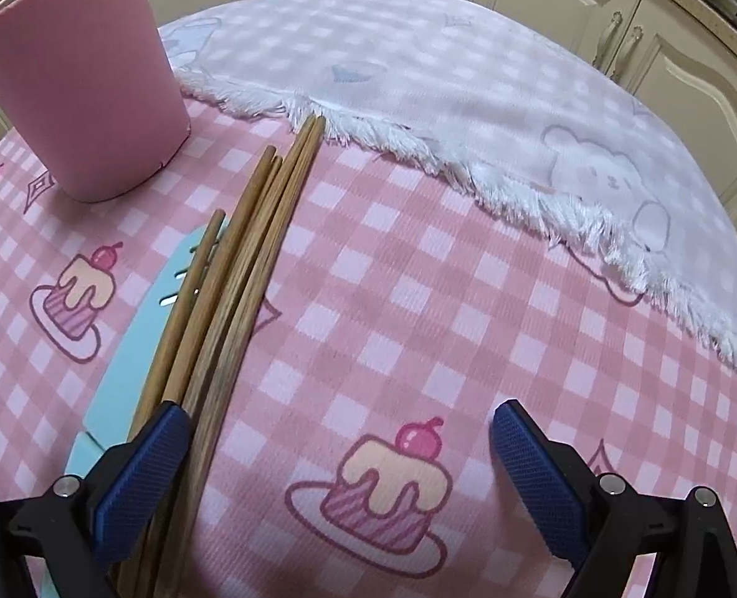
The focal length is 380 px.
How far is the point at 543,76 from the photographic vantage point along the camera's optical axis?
19.9 cm

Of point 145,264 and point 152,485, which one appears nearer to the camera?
point 152,485

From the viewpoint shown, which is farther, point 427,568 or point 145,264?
point 145,264

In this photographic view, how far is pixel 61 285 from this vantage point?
130 mm

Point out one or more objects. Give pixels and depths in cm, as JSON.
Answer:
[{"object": "white fringed towel", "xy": [463, 102], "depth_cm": 17.8}, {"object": "light blue utensil", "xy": [133, 345], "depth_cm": 12.2}]

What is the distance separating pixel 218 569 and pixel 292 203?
0.138 metres

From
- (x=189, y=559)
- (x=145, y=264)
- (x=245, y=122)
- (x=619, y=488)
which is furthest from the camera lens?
(x=245, y=122)

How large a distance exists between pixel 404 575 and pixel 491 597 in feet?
0.108

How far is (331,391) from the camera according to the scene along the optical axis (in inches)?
4.80

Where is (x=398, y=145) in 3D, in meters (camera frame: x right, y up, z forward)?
(0.014, 0.067, 0.159)

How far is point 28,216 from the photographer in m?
0.143

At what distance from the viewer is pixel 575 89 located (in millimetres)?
198

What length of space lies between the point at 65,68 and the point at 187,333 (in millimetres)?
111

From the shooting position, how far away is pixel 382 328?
0.131m

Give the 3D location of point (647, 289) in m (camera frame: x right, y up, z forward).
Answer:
(0.127, 0.004, 0.141)

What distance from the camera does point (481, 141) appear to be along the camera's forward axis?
0.550 ft

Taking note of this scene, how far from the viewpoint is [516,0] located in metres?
0.605

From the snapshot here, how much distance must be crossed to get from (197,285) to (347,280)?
55 millimetres
